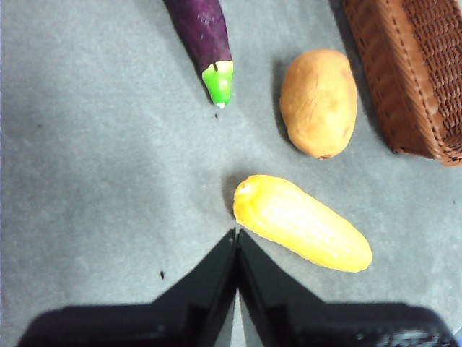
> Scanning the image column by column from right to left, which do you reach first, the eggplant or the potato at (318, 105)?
the potato
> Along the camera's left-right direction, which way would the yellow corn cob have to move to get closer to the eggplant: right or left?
left
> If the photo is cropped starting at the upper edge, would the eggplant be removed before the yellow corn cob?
yes
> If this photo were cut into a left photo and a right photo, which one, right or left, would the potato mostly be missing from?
left
